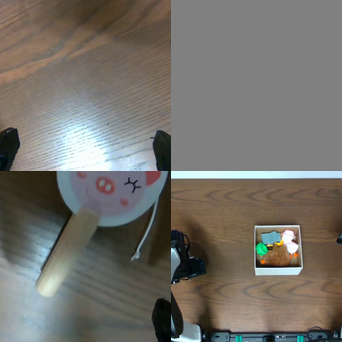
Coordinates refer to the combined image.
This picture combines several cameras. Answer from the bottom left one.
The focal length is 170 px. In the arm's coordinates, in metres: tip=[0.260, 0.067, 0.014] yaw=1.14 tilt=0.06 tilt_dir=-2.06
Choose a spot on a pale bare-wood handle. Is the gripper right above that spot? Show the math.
Pale bare-wood handle: at (67, 252)
Where the gripper would land: (69, 278)
Error right in the picture ≈ -0.001 m
Error up in the picture ≈ 0.029 m
Picture right, in the arm's axes = (cos(yaw), sin(yaw)) = (cos(1.14), sin(1.14)) = (0.418, 0.909)
Picture up, in the arm's axes = (-sin(yaw), cos(yaw)) = (-0.909, 0.418)
Move = error right × picture right + error up × picture up = -0.001 × (0.418, 0.909) + 0.029 × (-0.909, 0.418) = (-0.027, 0.011) m
New position = tip + move = (0.260, 0.067) + (-0.027, 0.011) = (0.233, 0.078) m
Length of the move = √((-0.027)² + 0.011²) = 0.029 m
Lined up (within 0.02 m)? 0.029 ≥ 0.02, so no
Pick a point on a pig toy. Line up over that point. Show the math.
Pig toy: at (112, 184)
Where the gripper would land: (69, 278)
Error right in the picture ≈ 0.020 m
Error up in the picture ≈ 0.064 m
Picture right, in the arm's axes = (cos(yaw), sin(yaw)) = (cos(1.14), sin(1.14)) = (0.418, 0.909)
Picture up, in the arm's axes = (-sin(yaw), cos(yaw)) = (-0.909, 0.418)
Move = error right × picture right + error up × picture up = 0.020 × (0.418, 0.909) + 0.064 × (-0.909, 0.418) = (-0.050, 0.045) m
New position = tip + move = (0.260, 0.067) + (-0.050, 0.045) = (0.210, 0.112) m
Length of the move = √((-0.050)² + 0.045²) = 0.067 m
Lined up to begin with (within 0.02 m)? 0.067 ≥ 0.02, so no
